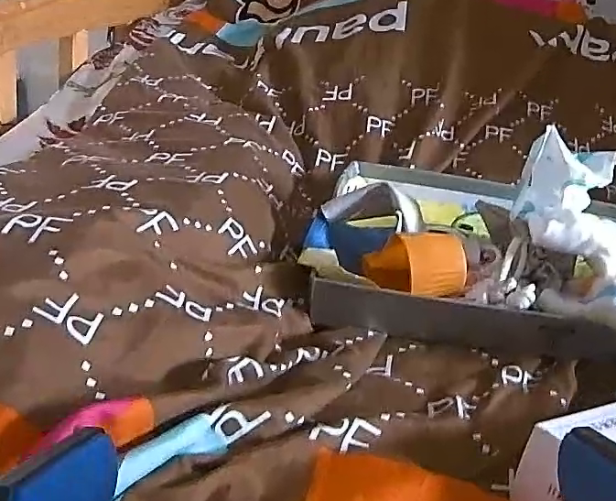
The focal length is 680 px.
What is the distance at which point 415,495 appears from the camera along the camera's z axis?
0.30 m

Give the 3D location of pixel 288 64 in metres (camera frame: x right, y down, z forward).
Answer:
(-0.025, -0.236, 0.850)

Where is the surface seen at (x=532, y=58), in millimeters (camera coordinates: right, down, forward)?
(293, -255, 845)

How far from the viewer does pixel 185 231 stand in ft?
1.42

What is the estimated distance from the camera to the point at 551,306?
446mm

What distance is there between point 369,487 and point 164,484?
9.2cm

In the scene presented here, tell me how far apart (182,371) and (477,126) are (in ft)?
1.75

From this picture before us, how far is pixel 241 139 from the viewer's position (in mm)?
625

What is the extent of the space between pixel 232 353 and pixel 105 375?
0.269 feet

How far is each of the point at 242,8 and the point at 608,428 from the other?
3.250 feet

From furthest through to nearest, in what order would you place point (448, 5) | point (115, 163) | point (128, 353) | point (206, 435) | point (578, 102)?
point (448, 5) > point (578, 102) > point (115, 163) > point (128, 353) > point (206, 435)

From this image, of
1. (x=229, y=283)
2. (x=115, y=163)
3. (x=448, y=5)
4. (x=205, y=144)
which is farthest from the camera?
(x=448, y=5)

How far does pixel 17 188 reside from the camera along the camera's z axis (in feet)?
1.47

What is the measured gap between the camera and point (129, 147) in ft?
1.93

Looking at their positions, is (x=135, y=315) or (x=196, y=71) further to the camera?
(x=196, y=71)

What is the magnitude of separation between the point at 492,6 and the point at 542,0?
11.2cm

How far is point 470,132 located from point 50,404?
0.60 metres

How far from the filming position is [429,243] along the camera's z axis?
1.473ft

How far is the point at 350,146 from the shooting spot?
73.9 cm

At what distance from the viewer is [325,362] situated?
15.59 inches

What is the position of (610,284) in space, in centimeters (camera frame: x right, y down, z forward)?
(20.2, 2.2, 42.5)

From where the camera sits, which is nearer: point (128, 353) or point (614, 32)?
point (128, 353)

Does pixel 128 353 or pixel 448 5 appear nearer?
pixel 128 353
